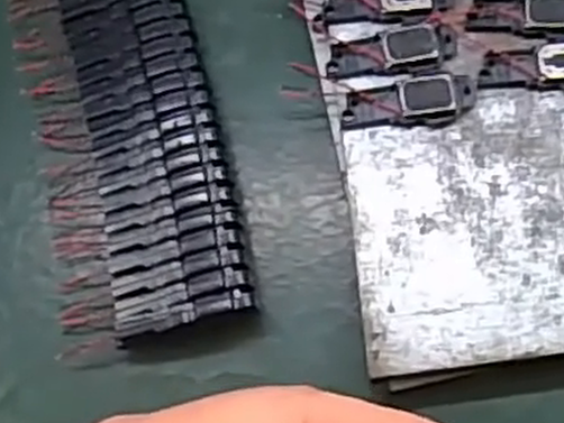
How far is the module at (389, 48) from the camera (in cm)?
27.1
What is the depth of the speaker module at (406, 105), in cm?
26.5
